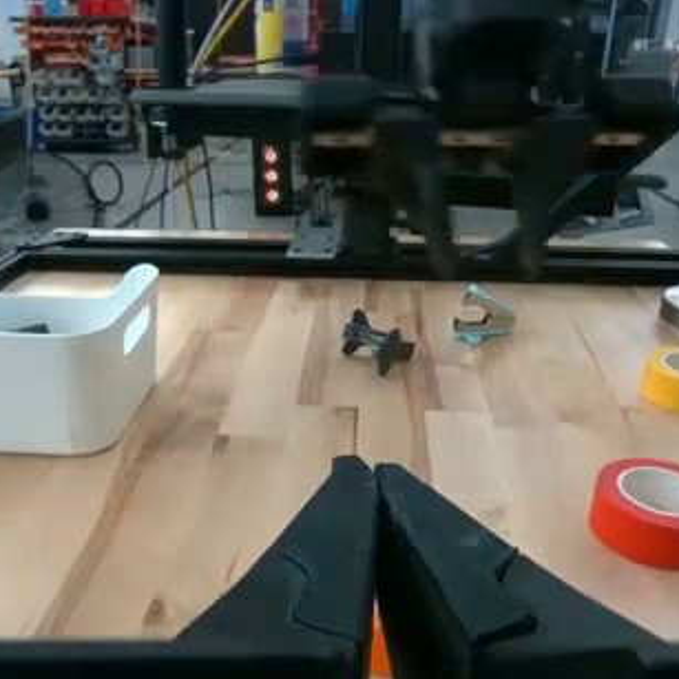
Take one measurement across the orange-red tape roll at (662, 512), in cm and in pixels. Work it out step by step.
True size ≈ 5.7 cm
Edge pixels: (647, 565), (672, 464)
Size in the image = √((672 - 647)² + (565 - 464)²) = 104 px
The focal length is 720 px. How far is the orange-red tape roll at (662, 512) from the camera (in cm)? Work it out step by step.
Depth = focal length · true size / size in the image = 720 · 5.7 / 104 = 39.5 cm
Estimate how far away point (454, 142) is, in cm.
34.7
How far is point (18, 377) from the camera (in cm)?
42.1
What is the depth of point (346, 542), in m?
0.07
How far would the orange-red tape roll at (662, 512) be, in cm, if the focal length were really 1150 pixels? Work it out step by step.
Depth = focal length · true size / size in the image = 1150 · 5.7 / 104 = 63.0 cm
